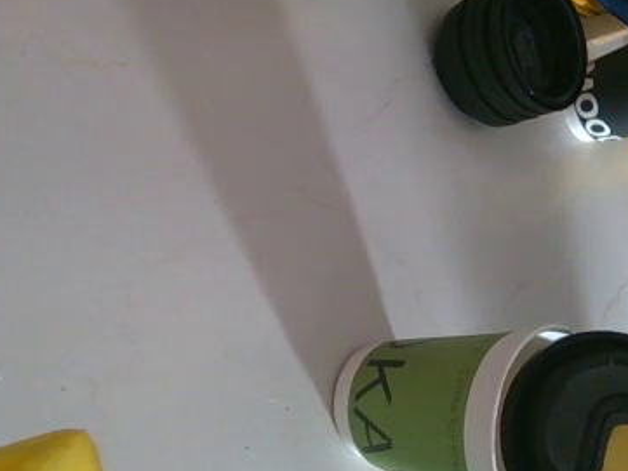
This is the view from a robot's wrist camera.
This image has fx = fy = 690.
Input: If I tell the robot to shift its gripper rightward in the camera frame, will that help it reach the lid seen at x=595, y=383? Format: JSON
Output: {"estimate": "yes"}
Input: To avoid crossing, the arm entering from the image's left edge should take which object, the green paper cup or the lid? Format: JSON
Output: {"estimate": "the green paper cup"}
